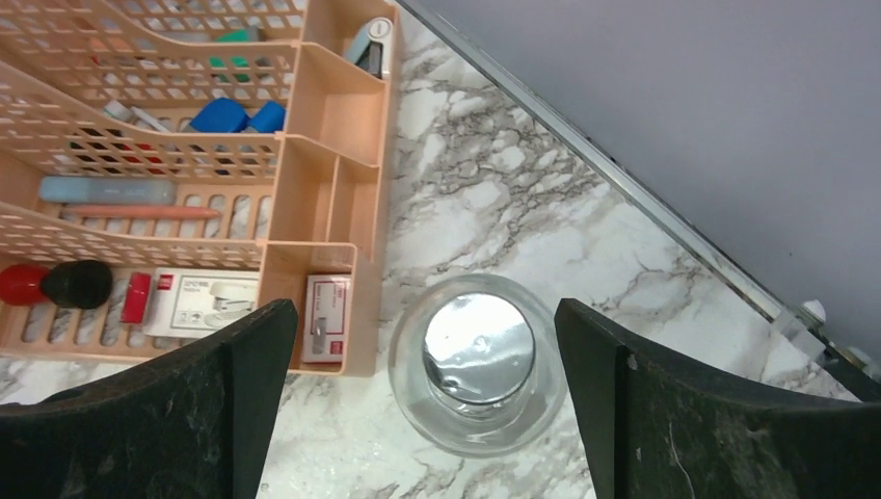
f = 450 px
**Question:** What's the lateral misalignment of the rack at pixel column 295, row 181 relative to the jaws in millimetres? Digits only. Use signs: + is right.
**Answer:** -104

**Question:** In which direction and by how much should the end effector translate sideways to align with the bottle at pixel column 62, row 189 in millimetres? Digits only. Count right as positive.
**Answer:** -334

**Question:** How far ahead of the fingertips, along the gripper's axis, is the bottle at pixel column 62, row 189 in millimetres? Digits only.
**Answer:** 218

